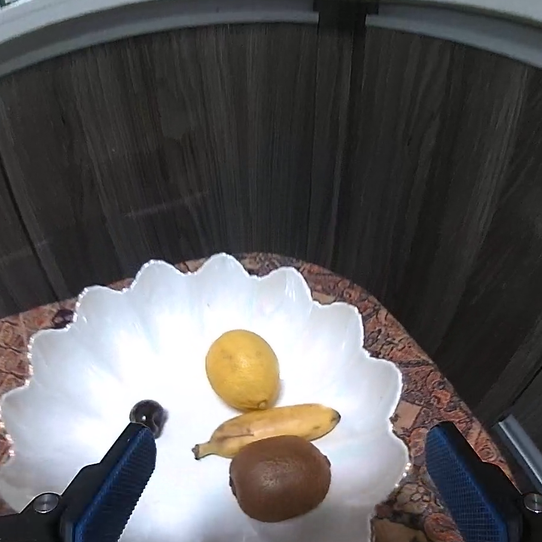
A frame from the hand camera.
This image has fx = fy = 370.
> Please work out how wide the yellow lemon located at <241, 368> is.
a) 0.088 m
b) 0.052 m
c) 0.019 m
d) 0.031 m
b) 0.052 m
